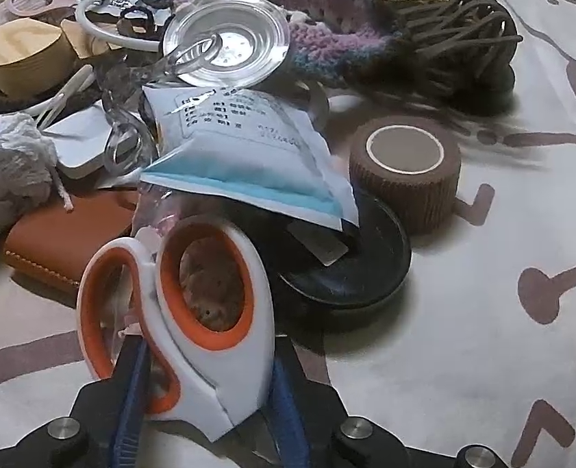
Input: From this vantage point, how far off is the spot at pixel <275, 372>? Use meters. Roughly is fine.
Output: 0.10 meters
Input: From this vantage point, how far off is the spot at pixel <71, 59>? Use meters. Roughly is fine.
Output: 0.19 meters
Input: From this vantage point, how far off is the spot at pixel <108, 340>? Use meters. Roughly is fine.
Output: 0.12 meters
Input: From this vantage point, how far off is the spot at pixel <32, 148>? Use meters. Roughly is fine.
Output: 0.14 meters
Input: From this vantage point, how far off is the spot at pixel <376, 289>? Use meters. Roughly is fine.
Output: 0.12 meters
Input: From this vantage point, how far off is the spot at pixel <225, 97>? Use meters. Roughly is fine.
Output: 0.14 meters
